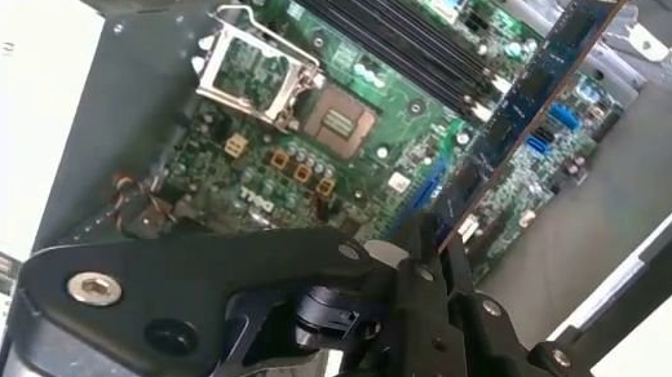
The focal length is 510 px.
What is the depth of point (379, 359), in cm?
9.4
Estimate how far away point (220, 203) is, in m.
0.38
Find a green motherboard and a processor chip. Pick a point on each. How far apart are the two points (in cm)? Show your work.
Green motherboard: pixel (354, 155), depth ≈ 36.1 cm
Processor chip: pixel (340, 123), depth ≈ 35.0 cm
Gap across the image ≈ 2.2 cm
Depth gap = 36.1 - 35.0 = 1.1 cm
Total distance = √(gap across the image² + depth gap²) = √(2.2² + 1.1²) = 2.5 cm
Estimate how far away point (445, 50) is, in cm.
32.3
